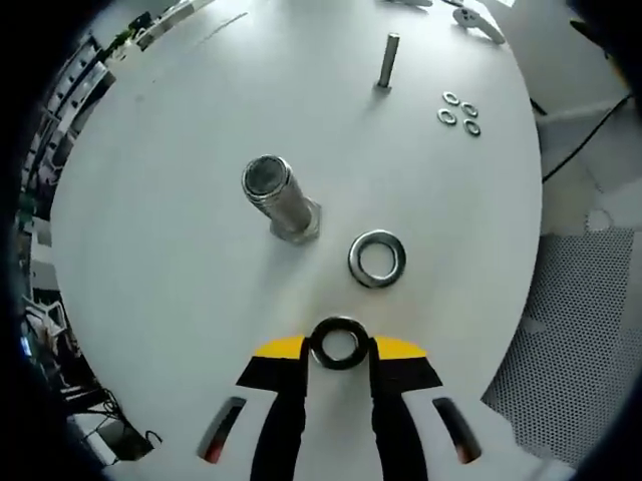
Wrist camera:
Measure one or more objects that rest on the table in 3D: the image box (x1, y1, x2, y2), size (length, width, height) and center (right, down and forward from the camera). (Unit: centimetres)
- large metal bolt: [242, 155, 320, 244]; [2.3, 2.1, 6.6]; [-1.4, -1.4, 10.1] cm

